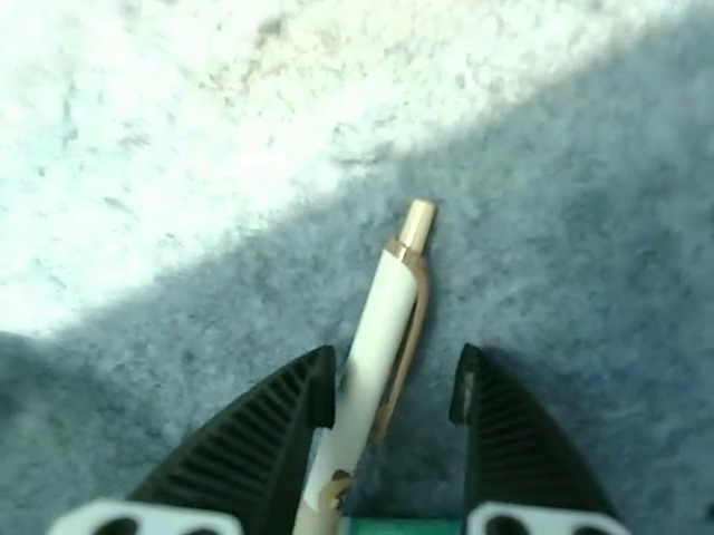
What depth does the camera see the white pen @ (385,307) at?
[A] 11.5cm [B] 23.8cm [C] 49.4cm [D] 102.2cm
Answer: A
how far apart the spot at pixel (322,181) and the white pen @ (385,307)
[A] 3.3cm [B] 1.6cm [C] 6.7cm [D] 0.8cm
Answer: A
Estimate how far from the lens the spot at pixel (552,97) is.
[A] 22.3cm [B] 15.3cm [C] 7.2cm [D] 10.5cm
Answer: D
